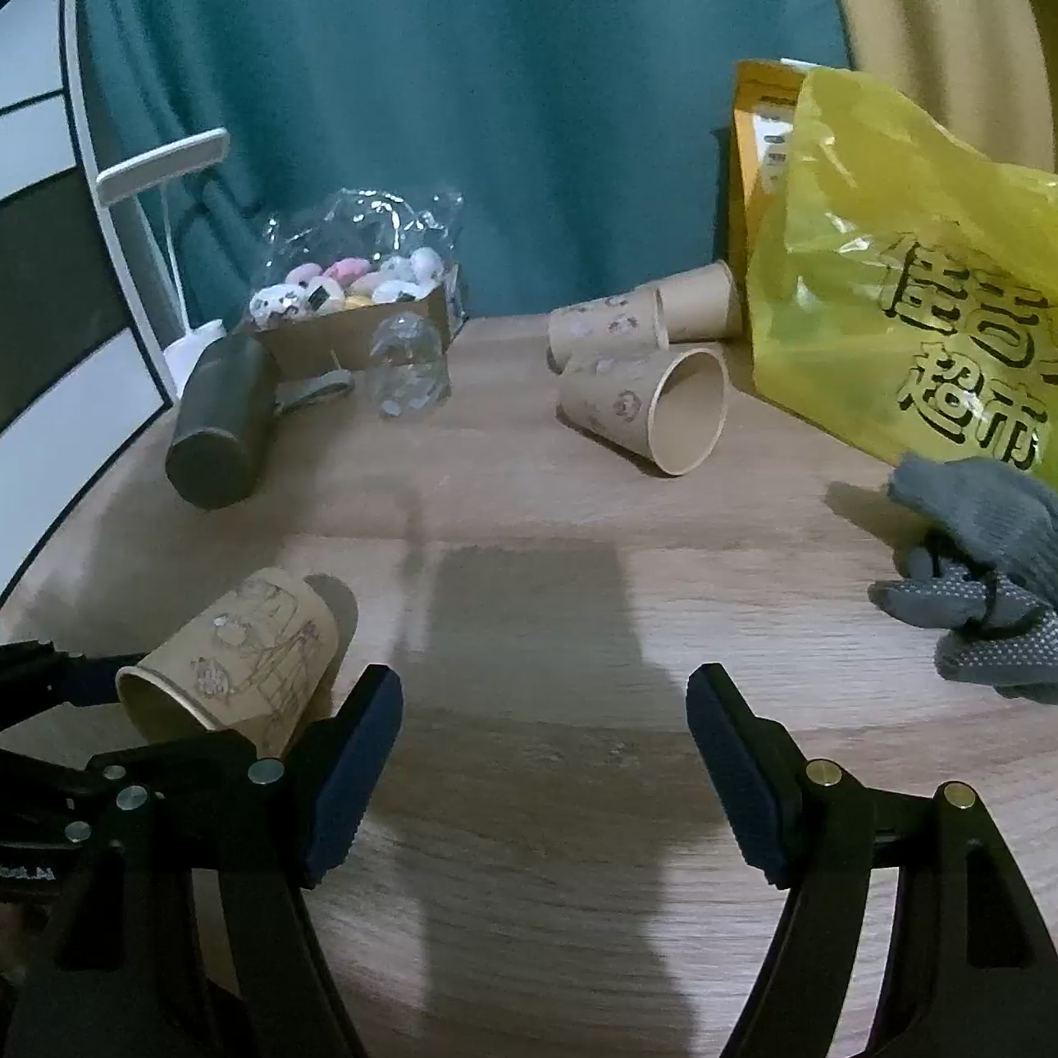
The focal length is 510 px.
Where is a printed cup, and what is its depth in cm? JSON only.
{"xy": [644, 412], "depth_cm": 25.0}
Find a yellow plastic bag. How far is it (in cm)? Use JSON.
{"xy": [941, 301], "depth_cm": 21.6}
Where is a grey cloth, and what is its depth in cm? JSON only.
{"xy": [950, 590], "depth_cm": 16.9}
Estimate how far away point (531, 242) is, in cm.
48.4
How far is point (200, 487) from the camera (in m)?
0.307
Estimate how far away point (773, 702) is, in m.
0.178
